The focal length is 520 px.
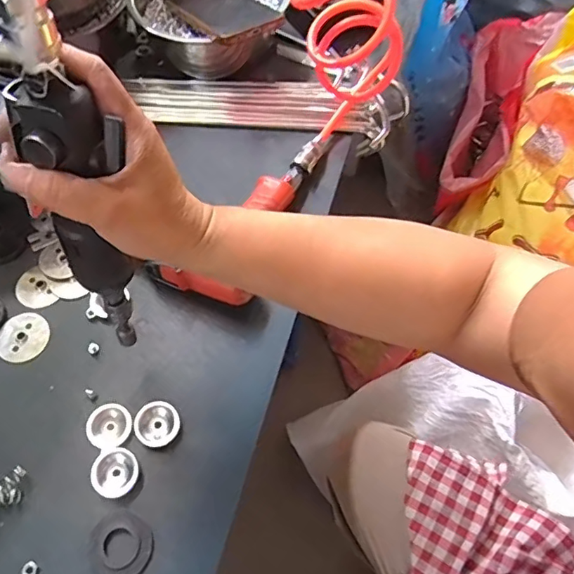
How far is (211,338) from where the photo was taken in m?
0.445

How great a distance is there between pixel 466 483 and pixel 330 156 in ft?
1.169

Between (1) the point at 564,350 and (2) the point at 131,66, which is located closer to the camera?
(1) the point at 564,350

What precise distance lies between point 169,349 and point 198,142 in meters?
0.249

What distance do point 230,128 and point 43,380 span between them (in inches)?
13.16

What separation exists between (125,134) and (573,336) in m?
0.248

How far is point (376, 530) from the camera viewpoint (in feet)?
1.794

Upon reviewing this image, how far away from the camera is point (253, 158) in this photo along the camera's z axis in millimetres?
561

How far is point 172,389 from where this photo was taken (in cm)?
41.5

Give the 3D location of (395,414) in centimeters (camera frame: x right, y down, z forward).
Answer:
(14.9, 17.8, 74.2)

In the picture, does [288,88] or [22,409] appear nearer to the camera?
[22,409]

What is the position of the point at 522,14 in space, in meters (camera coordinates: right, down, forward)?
(0.480, -0.562, 1.108)

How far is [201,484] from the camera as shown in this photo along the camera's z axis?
38.7cm

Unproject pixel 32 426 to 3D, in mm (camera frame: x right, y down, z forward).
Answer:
(-203, 111, 395)

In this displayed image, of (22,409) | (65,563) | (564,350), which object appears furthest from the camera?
(22,409)

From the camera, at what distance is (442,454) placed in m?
0.534

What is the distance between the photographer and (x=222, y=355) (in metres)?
0.437

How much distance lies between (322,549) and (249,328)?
22.60 inches

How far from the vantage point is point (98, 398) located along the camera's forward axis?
41.1 cm

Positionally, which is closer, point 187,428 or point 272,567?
point 187,428

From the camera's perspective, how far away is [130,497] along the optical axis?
0.372 metres

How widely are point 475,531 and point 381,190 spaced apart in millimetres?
886

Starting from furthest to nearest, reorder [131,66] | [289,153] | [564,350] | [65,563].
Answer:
[131,66]
[289,153]
[65,563]
[564,350]
